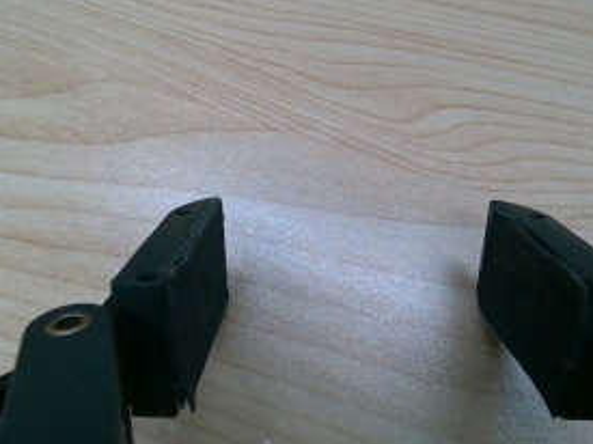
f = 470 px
Quick sanity check: the point at (438, 337) more than 20 centimeters out from the camera? Reply YES or NO.
NO
Depth to the point at (475, 167), please.
12.2 centimeters
Need depth of the point at (367, 399) from the camera.
9.5 centimeters
Calculate the distance from the point at (359, 11) to the point at (197, 296).
11.8 centimeters
